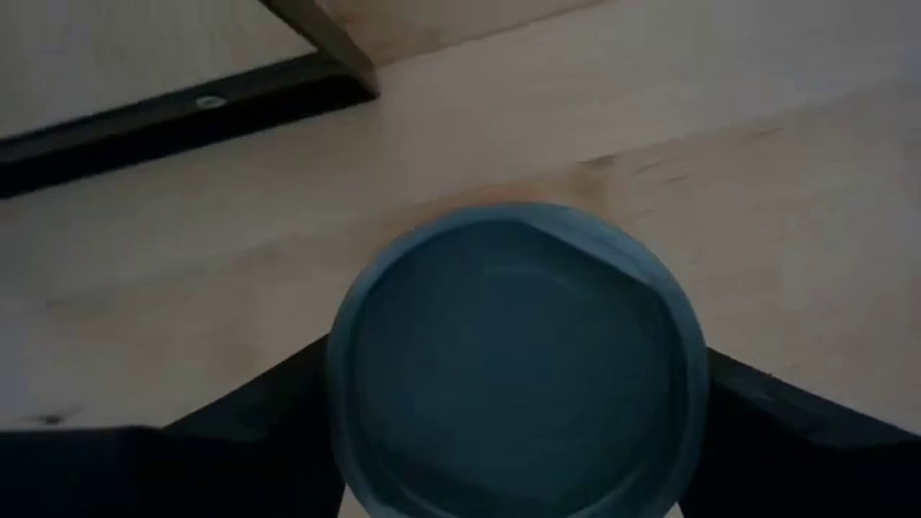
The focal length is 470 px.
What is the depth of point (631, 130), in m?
0.15
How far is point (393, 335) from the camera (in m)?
0.09
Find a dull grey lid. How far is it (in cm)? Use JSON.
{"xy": [515, 366], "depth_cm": 8.5}
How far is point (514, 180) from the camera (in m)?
0.16
